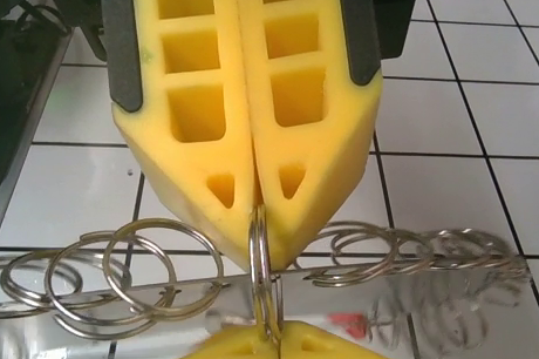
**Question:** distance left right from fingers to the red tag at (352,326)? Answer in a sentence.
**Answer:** Relative to the jaws, the side-to-side position of the red tag at (352,326) is 5.3 cm to the right.

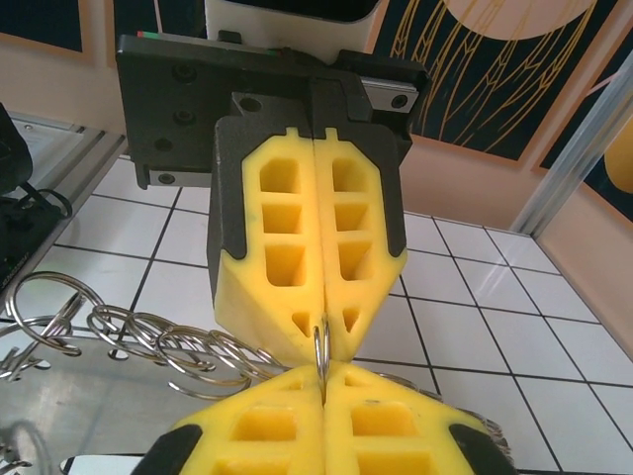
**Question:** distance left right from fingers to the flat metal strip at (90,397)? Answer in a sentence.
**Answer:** Relative to the jaws, the side-to-side position of the flat metal strip at (90,397) is 17.4 cm to the left.

